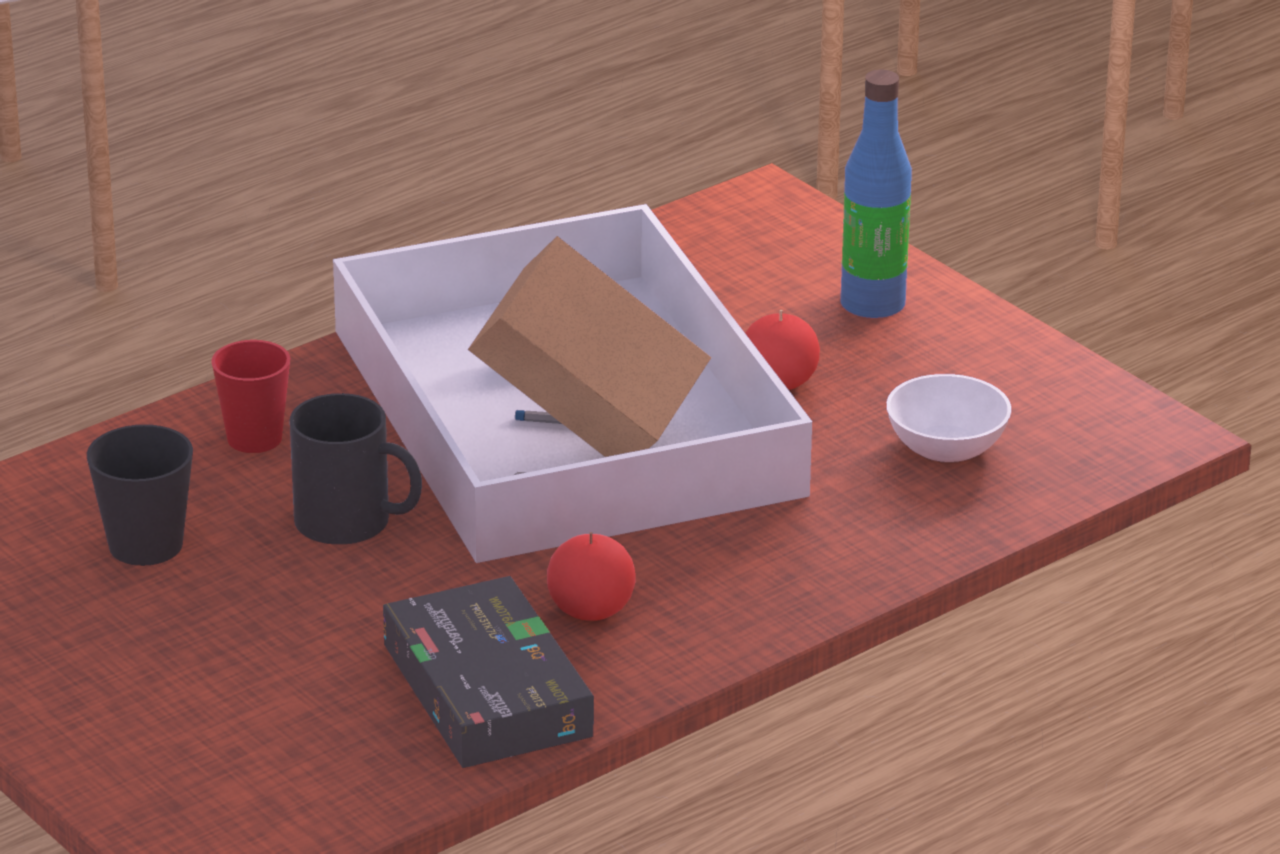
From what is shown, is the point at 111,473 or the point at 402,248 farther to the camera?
the point at 402,248

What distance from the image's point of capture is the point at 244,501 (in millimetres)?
3624

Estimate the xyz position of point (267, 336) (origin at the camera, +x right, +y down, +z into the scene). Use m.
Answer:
(-0.466, -0.113, 5.331)

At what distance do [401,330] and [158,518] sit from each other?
1.395ft

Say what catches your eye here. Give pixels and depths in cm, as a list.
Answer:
- bottle [876,207]: 382.9 cm
- box [488,671]: 334.4 cm

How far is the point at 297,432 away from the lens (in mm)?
3530

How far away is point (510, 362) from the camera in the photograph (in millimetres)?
3623

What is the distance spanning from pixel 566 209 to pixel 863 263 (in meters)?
1.780

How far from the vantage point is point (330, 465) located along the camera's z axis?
3.527m

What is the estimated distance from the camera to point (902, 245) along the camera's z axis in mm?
3862

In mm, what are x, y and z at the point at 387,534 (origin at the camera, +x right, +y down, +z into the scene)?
(-212, 90, 3582)

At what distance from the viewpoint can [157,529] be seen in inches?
138.51

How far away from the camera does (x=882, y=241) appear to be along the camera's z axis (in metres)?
3.848

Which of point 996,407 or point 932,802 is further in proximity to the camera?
point 932,802

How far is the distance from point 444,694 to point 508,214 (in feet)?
7.653

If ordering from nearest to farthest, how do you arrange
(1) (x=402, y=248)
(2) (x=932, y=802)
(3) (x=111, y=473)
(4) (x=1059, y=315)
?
(3) (x=111, y=473)
(1) (x=402, y=248)
(2) (x=932, y=802)
(4) (x=1059, y=315)

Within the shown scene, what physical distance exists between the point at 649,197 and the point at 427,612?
2.280 metres

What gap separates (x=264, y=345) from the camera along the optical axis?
3.692 metres
